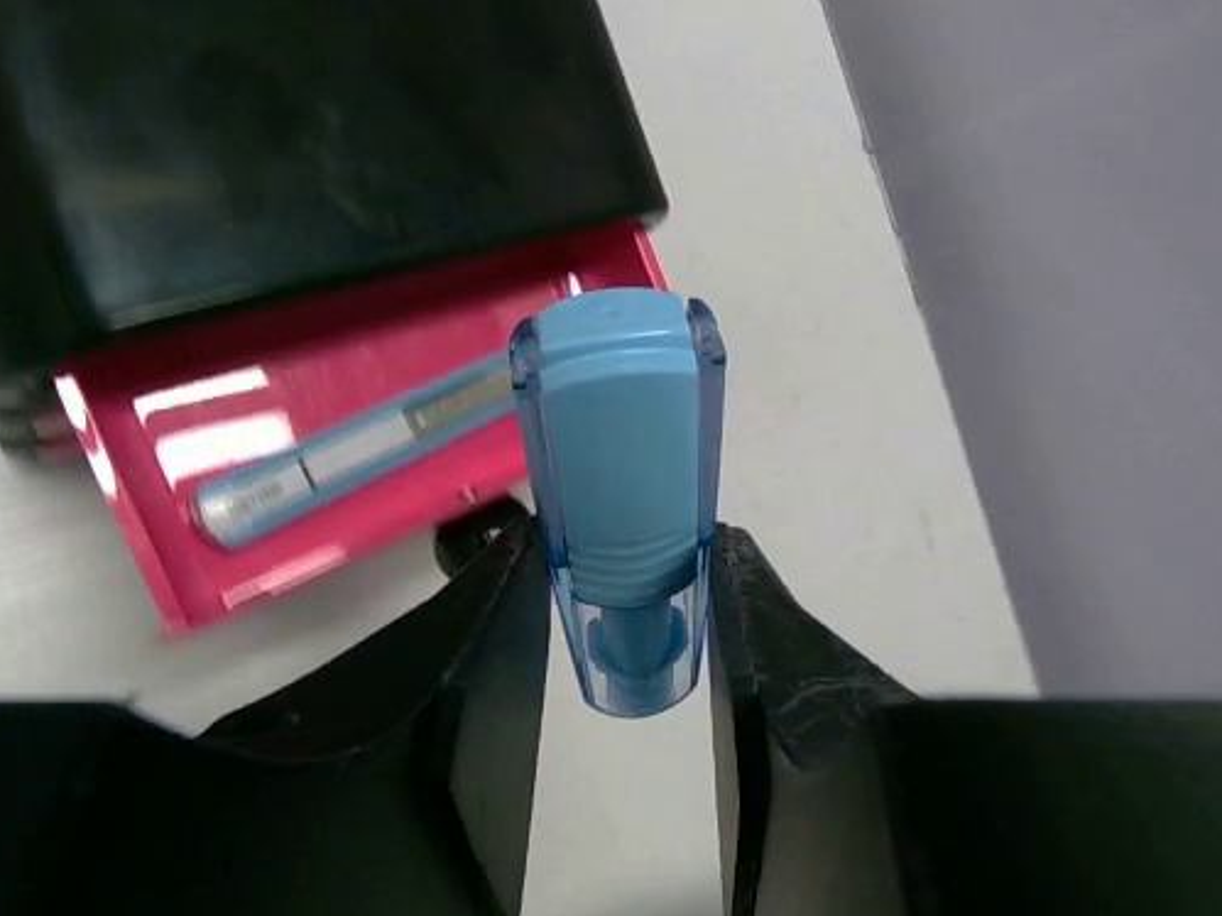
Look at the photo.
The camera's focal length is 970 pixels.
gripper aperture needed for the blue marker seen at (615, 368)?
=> 2.5 cm
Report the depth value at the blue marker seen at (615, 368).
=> 11.5 cm
